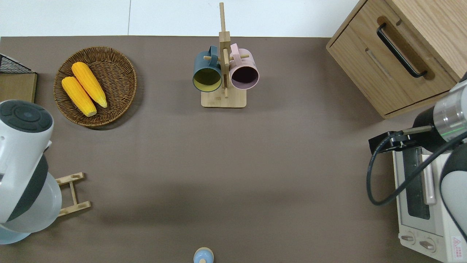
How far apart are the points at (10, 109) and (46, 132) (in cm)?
5.4
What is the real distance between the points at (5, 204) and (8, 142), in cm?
8.4
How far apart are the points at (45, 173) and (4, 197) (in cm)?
6.7
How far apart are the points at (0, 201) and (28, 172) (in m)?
0.047
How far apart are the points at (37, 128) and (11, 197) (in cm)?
10.2
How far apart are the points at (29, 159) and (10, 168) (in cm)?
2.4
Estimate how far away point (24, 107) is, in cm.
39.0
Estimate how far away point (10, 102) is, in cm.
38.0
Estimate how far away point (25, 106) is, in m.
0.391
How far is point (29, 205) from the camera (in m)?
0.377
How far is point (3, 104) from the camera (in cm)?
37.1
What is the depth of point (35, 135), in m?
0.379
